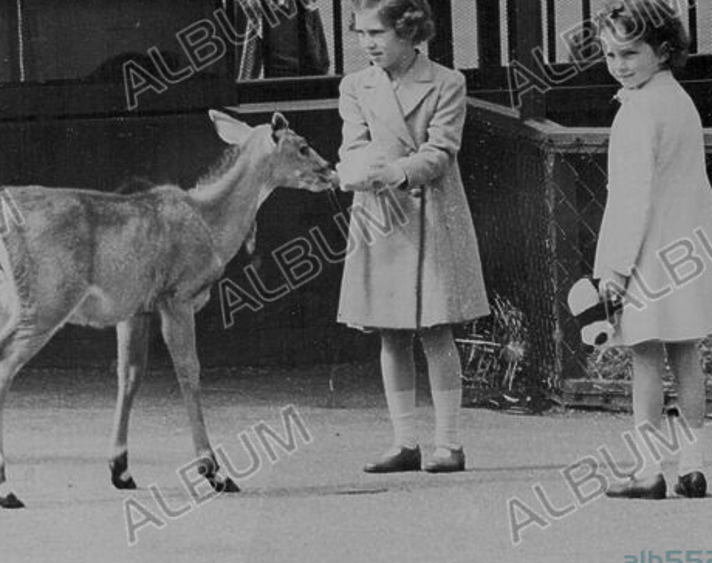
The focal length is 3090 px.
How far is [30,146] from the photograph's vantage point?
12.4 m

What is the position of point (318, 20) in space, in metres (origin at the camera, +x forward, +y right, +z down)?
(14.06, -0.17, -1.19)

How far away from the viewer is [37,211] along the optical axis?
32.8 ft

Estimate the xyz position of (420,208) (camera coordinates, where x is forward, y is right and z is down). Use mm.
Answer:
(10746, 223, -255)

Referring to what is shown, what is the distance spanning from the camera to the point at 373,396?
40.8ft

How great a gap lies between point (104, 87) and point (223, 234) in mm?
1914

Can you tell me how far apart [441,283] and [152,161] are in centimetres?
191

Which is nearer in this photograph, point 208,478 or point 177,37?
point 208,478

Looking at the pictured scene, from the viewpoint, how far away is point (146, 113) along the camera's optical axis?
12.4 m

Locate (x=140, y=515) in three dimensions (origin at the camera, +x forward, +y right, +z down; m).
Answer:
(9.71, -0.68, 0.74)

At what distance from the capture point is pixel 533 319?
514 inches

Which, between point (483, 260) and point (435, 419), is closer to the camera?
point (435, 419)

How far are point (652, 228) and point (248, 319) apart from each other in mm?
3345

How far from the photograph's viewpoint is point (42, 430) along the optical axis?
35.5 feet

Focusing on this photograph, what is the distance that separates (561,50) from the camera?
15.0m

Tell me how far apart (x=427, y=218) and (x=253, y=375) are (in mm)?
2085

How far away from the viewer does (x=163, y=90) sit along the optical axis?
12.4m

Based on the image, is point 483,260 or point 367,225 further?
point 483,260

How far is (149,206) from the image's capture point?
1041 cm

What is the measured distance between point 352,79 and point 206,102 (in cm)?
180

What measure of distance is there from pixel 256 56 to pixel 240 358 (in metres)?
1.64
